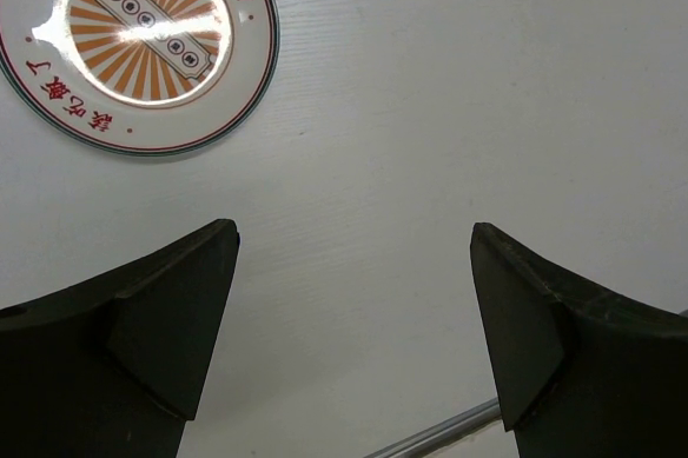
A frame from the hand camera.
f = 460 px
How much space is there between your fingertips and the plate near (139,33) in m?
0.258m
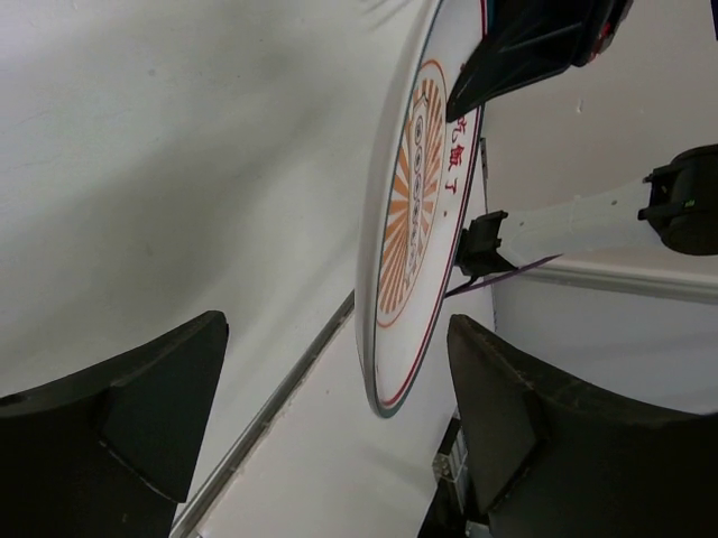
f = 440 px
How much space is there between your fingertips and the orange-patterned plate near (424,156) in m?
0.095m
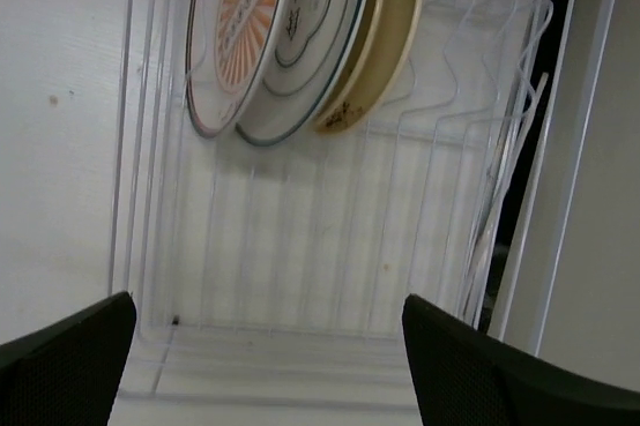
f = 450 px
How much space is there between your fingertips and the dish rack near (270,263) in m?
0.263m
